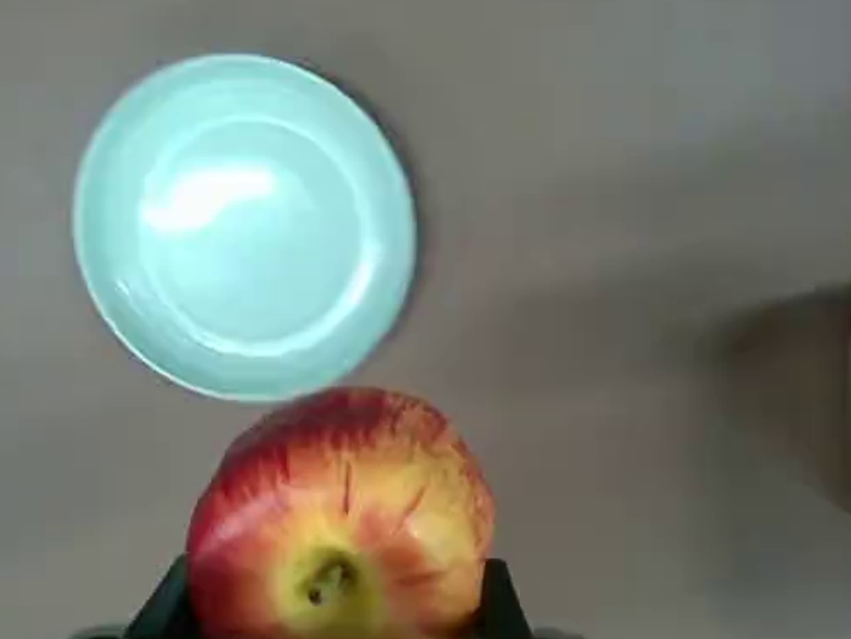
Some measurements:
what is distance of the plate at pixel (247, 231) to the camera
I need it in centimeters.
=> Maybe 39 cm.
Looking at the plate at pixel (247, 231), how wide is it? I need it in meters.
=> Somewhere near 0.20 m.
